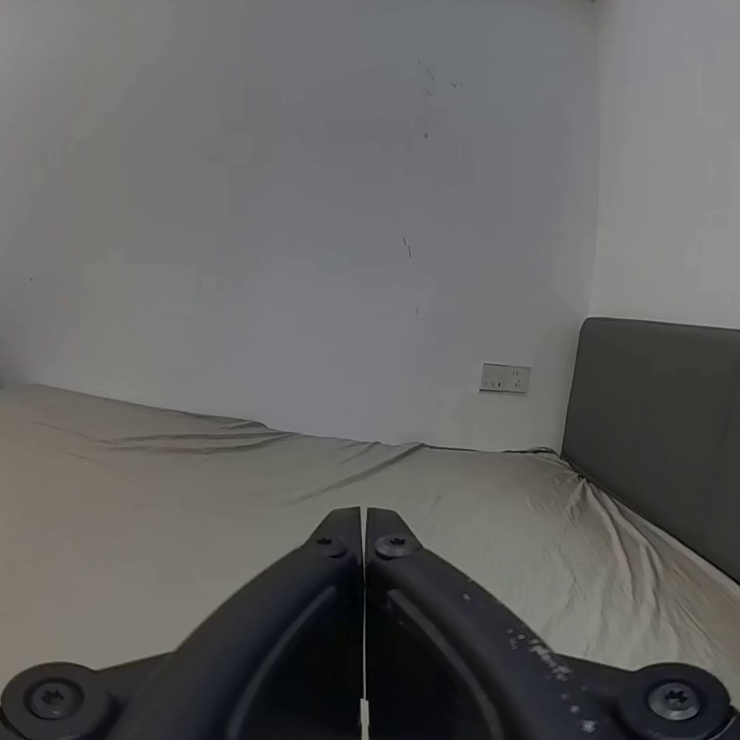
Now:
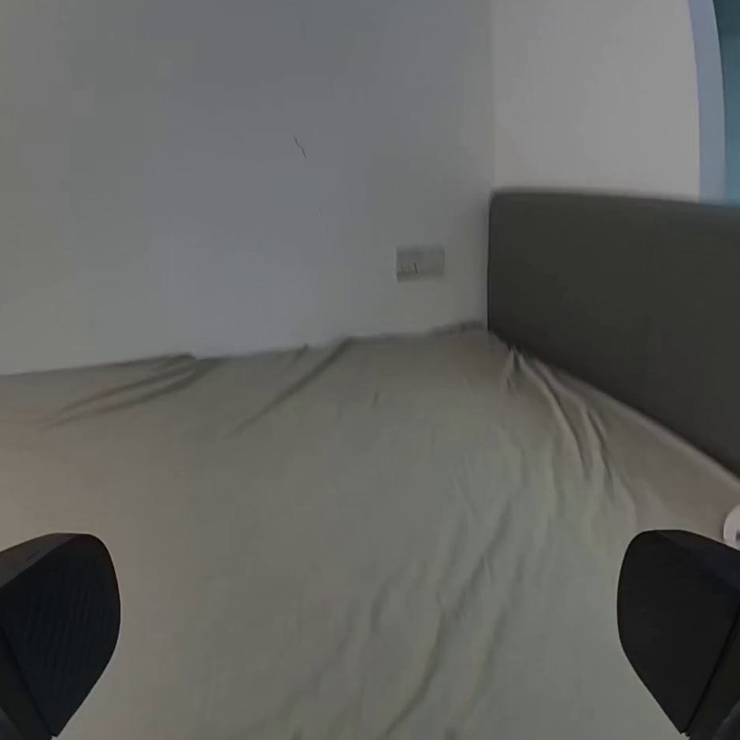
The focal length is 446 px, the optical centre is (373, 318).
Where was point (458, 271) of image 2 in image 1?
[540, 396]
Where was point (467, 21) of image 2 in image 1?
[579, 150]
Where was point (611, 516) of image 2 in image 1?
[652, 650]
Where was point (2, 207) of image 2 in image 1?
[118, 239]
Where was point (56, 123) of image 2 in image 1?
[185, 177]
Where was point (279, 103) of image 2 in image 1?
[394, 204]
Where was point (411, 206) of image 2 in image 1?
[504, 324]
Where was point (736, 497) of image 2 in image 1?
out of view
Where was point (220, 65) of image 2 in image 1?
[345, 159]
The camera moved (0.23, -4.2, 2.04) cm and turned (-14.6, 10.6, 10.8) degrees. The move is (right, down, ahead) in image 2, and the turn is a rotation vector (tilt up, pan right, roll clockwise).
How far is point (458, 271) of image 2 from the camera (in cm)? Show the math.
In image 1: (540, 396)
Lens distortion: too large to triangulate
Depth by eye ≈ 157.2 cm
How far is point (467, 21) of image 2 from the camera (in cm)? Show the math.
In image 1: (579, 150)
Lens distortion: too large to triangulate
Depth by eye ≈ 133.7 cm
